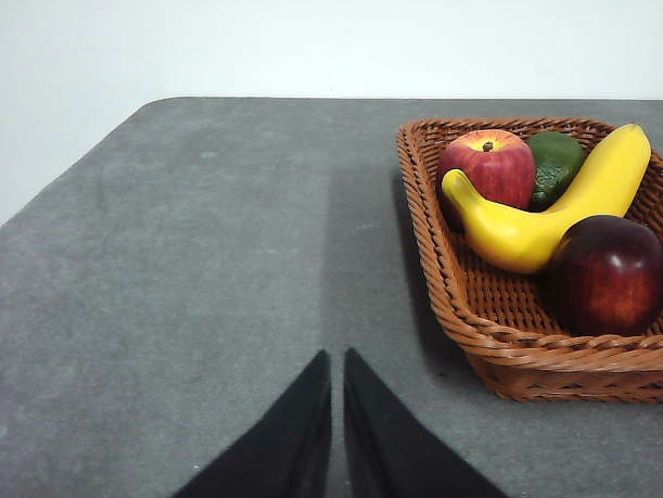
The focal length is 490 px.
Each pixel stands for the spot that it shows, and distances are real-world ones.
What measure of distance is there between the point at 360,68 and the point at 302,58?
8.1 cm

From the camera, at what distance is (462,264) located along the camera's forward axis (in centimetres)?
34.6

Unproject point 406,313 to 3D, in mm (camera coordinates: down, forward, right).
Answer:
(41, 314, 48)

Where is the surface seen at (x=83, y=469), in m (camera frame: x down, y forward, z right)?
(0.100, 0.227, -0.113)

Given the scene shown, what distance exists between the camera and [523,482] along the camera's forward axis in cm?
22.0

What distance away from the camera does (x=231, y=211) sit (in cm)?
42.7

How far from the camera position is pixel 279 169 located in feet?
1.64

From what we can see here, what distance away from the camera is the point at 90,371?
0.906 feet

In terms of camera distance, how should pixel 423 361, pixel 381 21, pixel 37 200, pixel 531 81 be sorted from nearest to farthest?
pixel 423 361 < pixel 37 200 < pixel 381 21 < pixel 531 81

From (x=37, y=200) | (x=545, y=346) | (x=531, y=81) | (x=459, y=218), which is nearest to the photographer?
(x=545, y=346)

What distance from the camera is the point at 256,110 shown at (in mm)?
661

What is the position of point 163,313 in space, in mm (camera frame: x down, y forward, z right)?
(41, 316, -107)

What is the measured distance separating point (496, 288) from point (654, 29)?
0.55 m

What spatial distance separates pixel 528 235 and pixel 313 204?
19.6 cm

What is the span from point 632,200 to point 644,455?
180mm

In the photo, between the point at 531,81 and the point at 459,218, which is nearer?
the point at 459,218

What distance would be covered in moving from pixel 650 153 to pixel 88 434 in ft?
1.34

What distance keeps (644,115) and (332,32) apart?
0.42 meters

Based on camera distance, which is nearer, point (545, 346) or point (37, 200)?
point (545, 346)

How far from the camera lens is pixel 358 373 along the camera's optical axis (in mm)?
106

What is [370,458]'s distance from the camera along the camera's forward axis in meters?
0.08

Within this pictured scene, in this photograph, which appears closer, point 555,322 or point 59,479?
point 59,479

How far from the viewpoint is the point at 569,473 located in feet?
0.73
